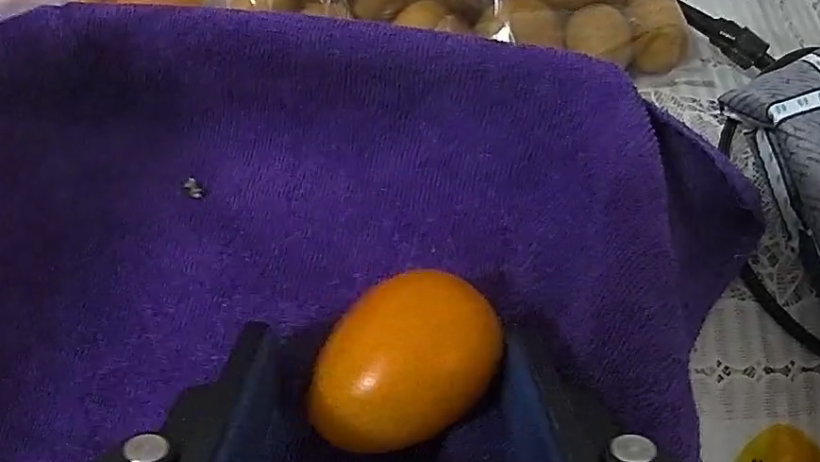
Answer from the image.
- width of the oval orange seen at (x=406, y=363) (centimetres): 4
